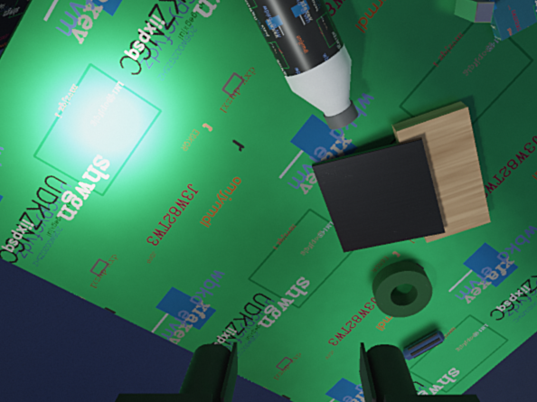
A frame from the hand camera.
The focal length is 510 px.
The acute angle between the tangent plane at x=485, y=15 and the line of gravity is 90 deg.
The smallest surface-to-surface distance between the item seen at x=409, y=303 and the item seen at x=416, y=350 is 52 millimeters.
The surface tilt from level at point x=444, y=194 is 0 deg.
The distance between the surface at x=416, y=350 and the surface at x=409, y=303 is 81 millimeters.
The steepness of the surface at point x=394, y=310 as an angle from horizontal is 1 deg.
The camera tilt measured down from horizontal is 62 deg.
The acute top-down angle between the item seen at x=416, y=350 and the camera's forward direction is 54 deg.
